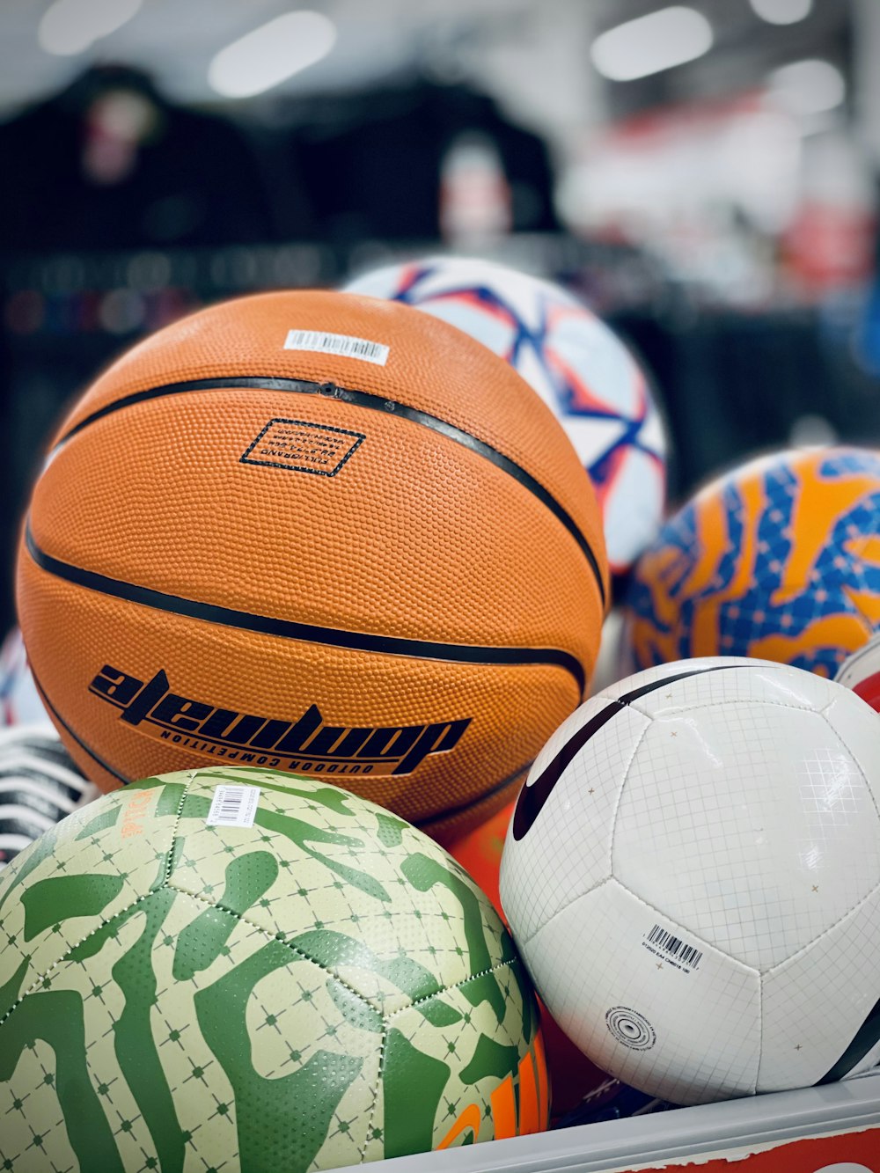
Query: What is the direct line distance between pixel [726, 991] and the orange basketball @ [313, 559]?
A. 23 cm
B. 11 cm
C. 3 cm
D. 5 cm
Result: A.
Query: Give me the depth of pixel [788, 479].
A. 87 cm
B. 142 cm
C. 381 cm
D. 233 cm
Result: A.
Query: Could you estimate how far the orange basketball is from the camera?
A. 45 cm
B. 100 cm
C. 67 cm
D. 30 cm
Result: C.
Query: Pixel [790, 600] is it farther from camera than pixel [726, 991]?
A. Yes
B. No
Result: A.
Query: What's the z-distance of pixel [259, 361] from the camera?
A. 607 cm
B. 146 cm
C. 71 cm
D. 298 cm
Result: C.
